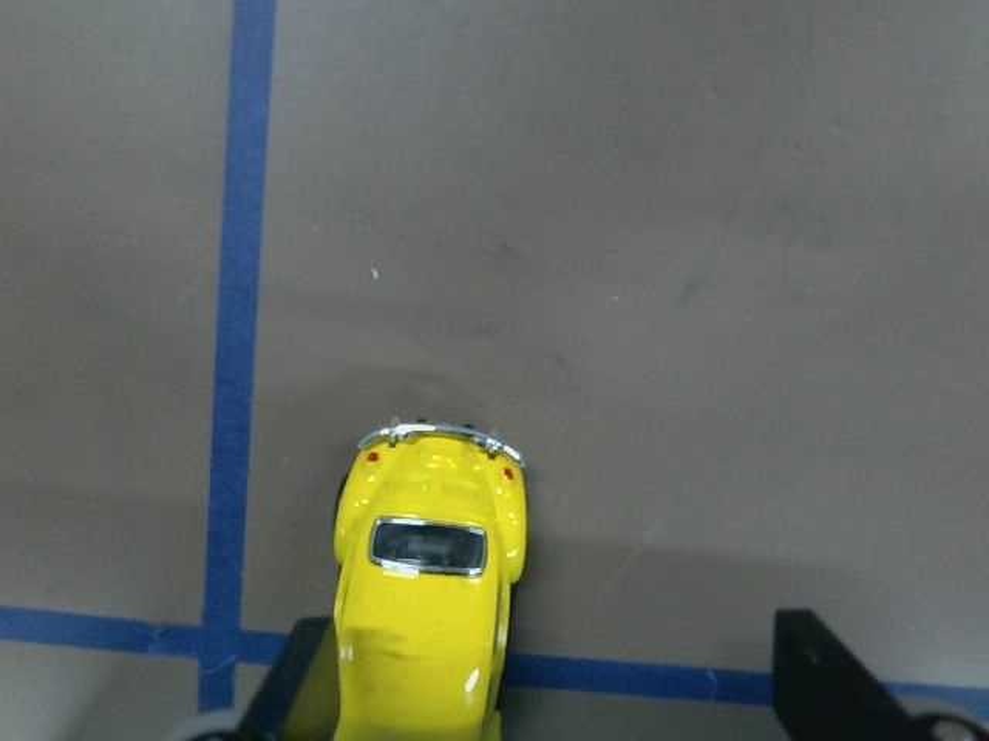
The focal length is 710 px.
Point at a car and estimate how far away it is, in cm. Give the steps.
Pixel: (430, 510)
Opposite edges: (339, 581), (516, 581)
Apparent span = 516 - 339 = 177 px
True span ~ 4.2 cm
Depth = focal length * true span / apparent span = 710 * 4.2 / 177 = 16.8 cm
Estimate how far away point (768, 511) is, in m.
0.192
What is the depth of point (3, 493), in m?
0.188
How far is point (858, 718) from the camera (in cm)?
11.1
